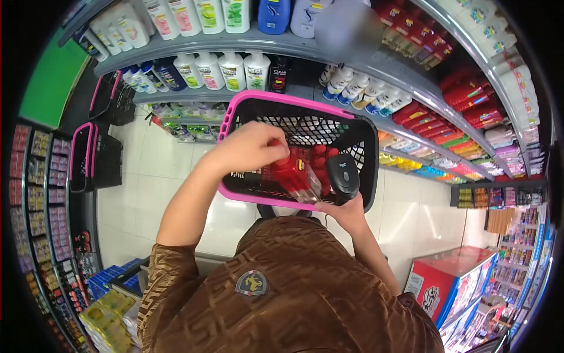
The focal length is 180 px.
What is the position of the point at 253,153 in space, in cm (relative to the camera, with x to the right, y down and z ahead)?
(-5.1, -5.2, 28.4)

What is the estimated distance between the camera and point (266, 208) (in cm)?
138.0

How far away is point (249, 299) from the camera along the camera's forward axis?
0.191m

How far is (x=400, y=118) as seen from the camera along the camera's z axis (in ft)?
2.314

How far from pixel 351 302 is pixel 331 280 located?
51 mm

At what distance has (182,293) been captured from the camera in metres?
0.178

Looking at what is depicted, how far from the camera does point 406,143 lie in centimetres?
98.1

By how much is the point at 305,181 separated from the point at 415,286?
6.723 feet

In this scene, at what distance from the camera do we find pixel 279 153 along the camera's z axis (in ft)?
0.989

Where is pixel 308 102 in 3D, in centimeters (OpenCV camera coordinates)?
(8.3, -29.6, 58.3)

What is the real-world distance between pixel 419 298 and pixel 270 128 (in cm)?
216.9

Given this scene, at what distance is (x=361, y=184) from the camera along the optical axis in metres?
0.667

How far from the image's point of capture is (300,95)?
0.680 metres

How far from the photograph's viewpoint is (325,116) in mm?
655

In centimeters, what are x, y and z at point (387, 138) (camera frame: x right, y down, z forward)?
(63.7, -30.2, 96.7)
